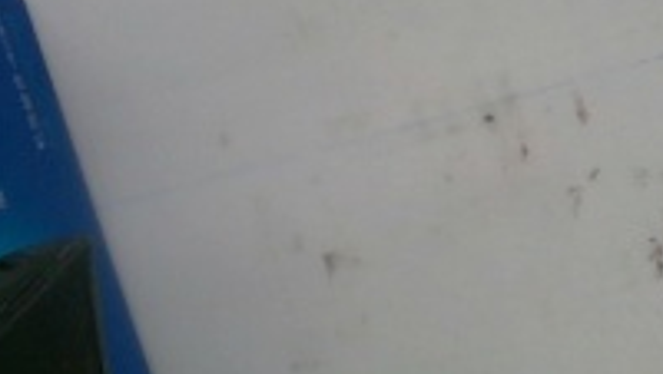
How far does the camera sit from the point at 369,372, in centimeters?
26.6 centimeters
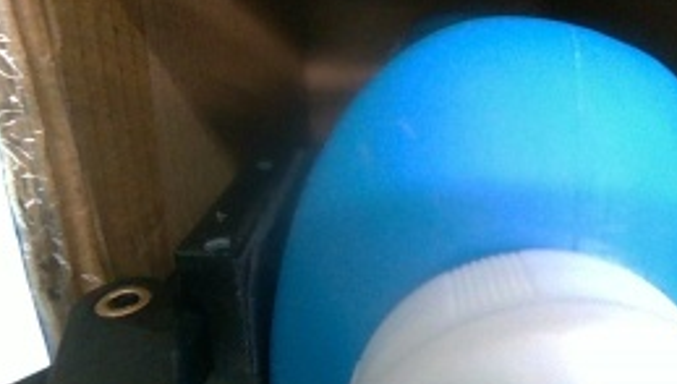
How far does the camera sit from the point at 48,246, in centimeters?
6.9 centimeters
